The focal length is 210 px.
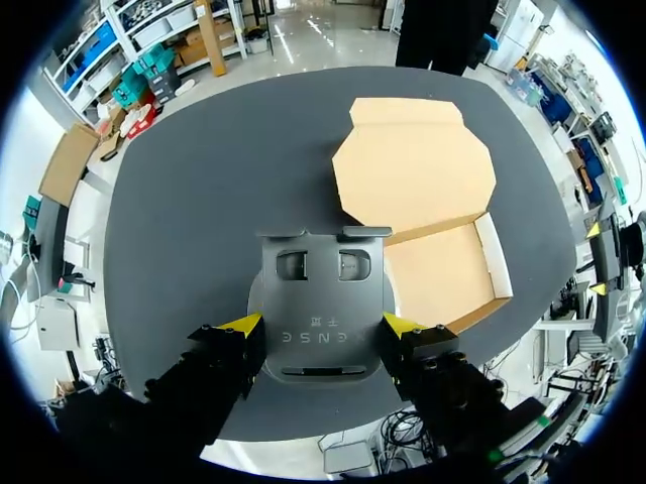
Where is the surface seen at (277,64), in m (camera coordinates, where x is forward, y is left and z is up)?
(1.512, 0.460, 1.663)

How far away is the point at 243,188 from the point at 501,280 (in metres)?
0.421

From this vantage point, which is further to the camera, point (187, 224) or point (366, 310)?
point (187, 224)

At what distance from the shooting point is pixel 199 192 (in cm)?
30.3

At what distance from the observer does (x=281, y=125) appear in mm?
339

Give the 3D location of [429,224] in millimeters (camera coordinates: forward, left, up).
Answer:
(244, -130, 15)

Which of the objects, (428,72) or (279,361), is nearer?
(279,361)

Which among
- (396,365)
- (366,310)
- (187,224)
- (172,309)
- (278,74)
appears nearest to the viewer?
(396,365)

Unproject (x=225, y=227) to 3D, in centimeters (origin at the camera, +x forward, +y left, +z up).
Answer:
(28.7, 14.4, 1.4)

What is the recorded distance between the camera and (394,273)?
26.5cm

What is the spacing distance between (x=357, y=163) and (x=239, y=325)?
0.203 m

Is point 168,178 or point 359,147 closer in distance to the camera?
point 359,147

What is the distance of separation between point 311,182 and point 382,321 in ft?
0.809

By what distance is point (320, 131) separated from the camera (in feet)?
1.092

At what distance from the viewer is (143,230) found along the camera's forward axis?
0.285 m

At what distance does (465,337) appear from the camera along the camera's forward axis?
241 mm

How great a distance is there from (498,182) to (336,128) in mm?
338

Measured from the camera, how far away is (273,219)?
11.41 inches

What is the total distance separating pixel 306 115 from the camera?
0.345 m

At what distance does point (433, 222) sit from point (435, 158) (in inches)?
3.30

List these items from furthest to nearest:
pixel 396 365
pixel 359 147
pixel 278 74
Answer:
pixel 278 74, pixel 359 147, pixel 396 365

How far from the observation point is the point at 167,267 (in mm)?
268

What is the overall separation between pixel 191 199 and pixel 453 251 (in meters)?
0.421
